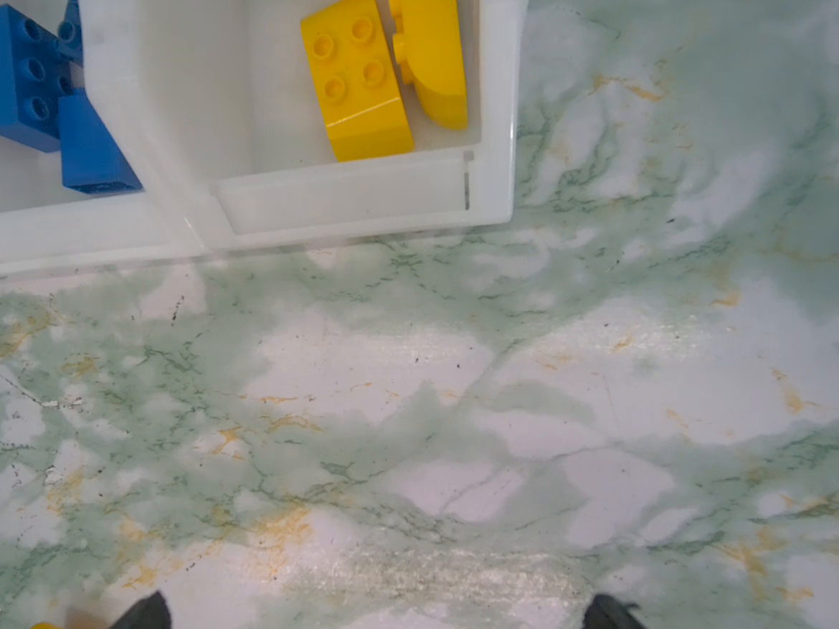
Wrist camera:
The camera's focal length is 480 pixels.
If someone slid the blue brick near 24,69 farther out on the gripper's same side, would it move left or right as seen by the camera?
left

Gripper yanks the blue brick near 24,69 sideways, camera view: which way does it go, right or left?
right

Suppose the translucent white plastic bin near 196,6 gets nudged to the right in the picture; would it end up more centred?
yes

